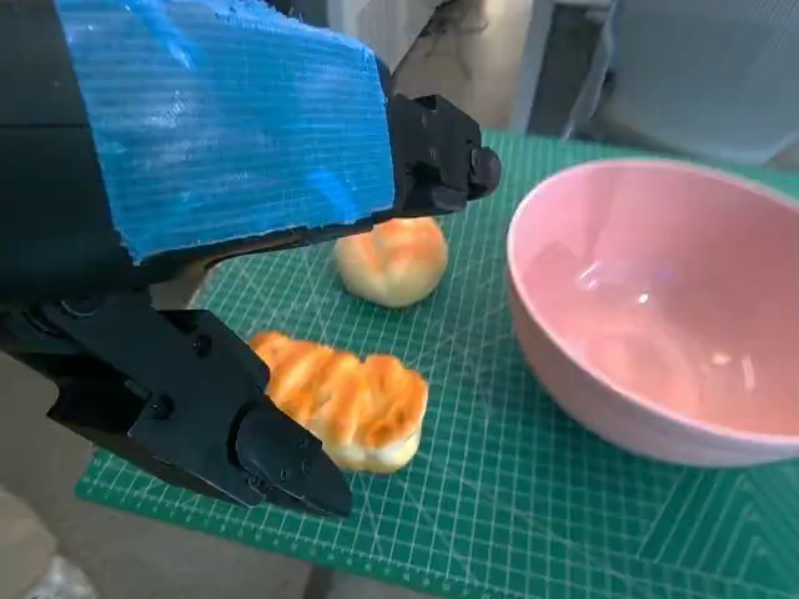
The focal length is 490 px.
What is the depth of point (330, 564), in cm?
23.7
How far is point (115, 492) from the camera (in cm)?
25.7
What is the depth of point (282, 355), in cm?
26.2
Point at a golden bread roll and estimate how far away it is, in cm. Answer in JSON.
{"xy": [365, 408], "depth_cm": 24.9}
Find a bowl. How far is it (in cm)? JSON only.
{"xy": [653, 268], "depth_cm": 33.3}
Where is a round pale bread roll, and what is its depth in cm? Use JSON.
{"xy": [392, 265], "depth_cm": 32.1}
